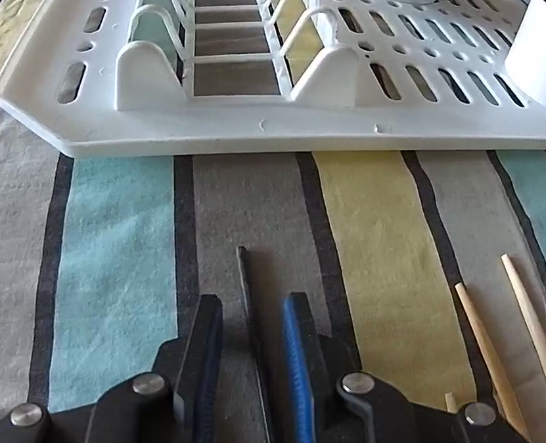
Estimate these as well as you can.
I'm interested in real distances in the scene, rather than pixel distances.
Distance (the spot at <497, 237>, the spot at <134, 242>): 0.154 metres
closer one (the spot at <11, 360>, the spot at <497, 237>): The spot at <11, 360>
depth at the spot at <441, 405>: 0.123 metres
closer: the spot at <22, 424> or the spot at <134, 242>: The spot at <22, 424>
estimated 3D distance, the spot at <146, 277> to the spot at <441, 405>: 0.113 metres
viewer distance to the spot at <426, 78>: 0.207 metres
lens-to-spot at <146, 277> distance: 0.135 metres
